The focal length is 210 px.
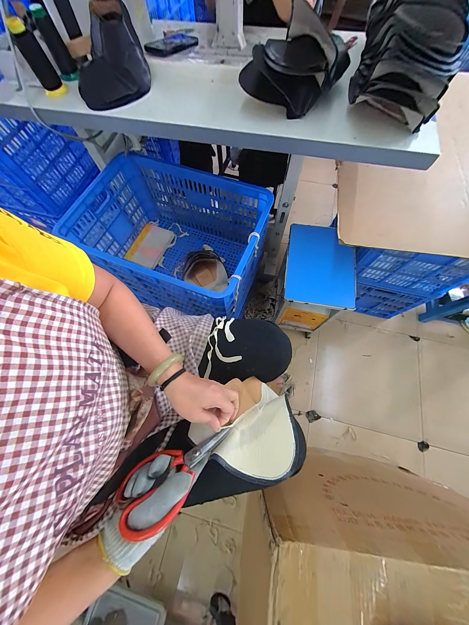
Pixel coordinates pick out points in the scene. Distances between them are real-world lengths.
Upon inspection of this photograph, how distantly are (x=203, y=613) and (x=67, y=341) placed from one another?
1166 millimetres

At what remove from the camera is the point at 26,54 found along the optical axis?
1.713ft

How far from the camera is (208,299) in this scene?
0.611 meters

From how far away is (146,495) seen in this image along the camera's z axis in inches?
11.24

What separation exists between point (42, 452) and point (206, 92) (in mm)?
864

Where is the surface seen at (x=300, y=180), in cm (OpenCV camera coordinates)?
(46.5, -92.7, 145.3)

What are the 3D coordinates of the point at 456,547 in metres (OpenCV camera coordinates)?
(0.399, 0.423, 0.372)

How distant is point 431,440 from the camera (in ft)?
2.972

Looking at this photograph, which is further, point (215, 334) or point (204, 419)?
point (215, 334)

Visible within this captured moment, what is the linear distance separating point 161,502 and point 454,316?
4.449 feet

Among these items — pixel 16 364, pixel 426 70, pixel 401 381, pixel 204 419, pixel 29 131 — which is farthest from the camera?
pixel 401 381

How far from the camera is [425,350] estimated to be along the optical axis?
1046mm

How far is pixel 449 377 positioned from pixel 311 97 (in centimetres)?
129.7

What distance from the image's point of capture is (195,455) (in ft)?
1.073

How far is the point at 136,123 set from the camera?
552 millimetres

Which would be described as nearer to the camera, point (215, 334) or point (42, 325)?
point (42, 325)

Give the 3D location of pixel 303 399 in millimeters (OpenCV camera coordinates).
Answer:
(325, 411, 978)

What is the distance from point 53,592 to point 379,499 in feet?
2.064

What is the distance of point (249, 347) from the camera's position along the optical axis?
422 millimetres

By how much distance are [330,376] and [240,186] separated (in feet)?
3.010

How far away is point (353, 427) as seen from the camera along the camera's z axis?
36.77 inches

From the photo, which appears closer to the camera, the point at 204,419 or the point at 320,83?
the point at 204,419

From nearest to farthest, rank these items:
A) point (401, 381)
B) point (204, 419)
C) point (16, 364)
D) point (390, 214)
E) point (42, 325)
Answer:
point (16, 364) → point (42, 325) → point (204, 419) → point (390, 214) → point (401, 381)
